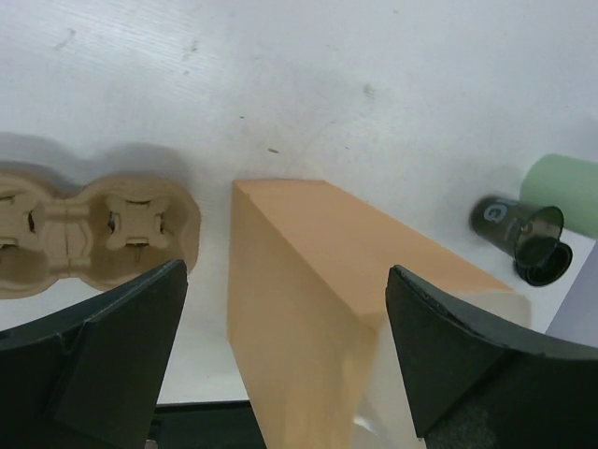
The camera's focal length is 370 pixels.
closest between the spot at pixel [249, 407] and the spot at pixel [217, 244] = the spot at pixel [217, 244]
3D distance between the spot at pixel [347, 195] and the spot at pixel [217, 244] = 15.6 cm
the spot at pixel [208, 187] camera depth = 38.9 cm
Euclidean the spot at pixel [431, 366]–the spot at pixel [110, 293] = 9.2 cm
